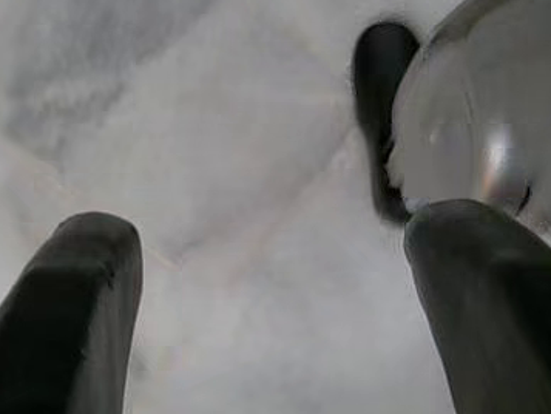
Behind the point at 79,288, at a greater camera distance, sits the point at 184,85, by 55.8 centimeters.
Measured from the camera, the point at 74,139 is 64.4 centimeters away.
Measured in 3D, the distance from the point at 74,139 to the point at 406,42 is 34.6 centimeters.
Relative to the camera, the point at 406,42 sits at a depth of 59.3 centimeters.
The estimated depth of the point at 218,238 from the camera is 65.4 centimeters.
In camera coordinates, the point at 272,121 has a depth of 62.6 centimeters.
